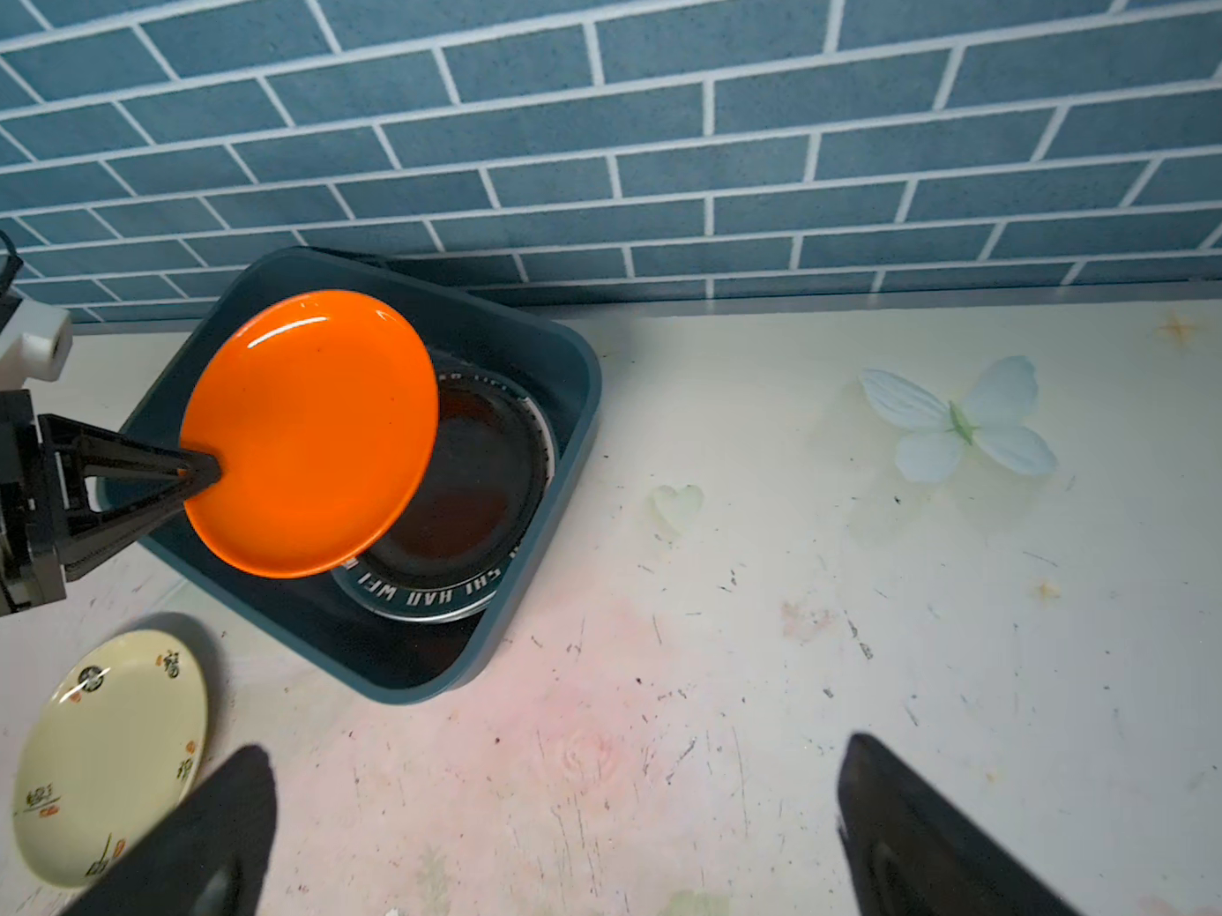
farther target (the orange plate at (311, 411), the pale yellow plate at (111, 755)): the pale yellow plate
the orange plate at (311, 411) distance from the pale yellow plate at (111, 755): 0.297 m
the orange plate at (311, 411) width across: 0.141 m
